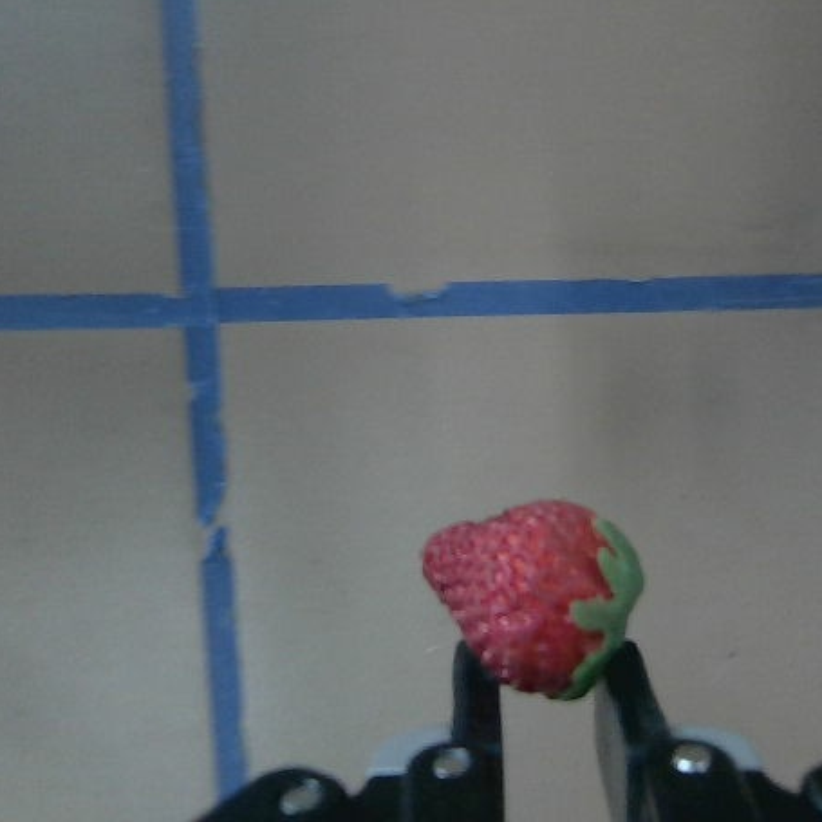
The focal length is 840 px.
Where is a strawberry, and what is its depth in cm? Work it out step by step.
Pixel: (539, 582)
Endpoints: (499, 515), (599, 674)
Size in pixels = sqrt((599 - 499)^2 + (674 - 515)^2) = 188 px
Actual size: about 3.3 cm
Depth = focal length * actual size / size in pixels = 840 * 3.3 / 188 = 14.7 cm
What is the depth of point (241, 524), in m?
0.243
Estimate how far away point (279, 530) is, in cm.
24.3
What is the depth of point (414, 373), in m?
0.241
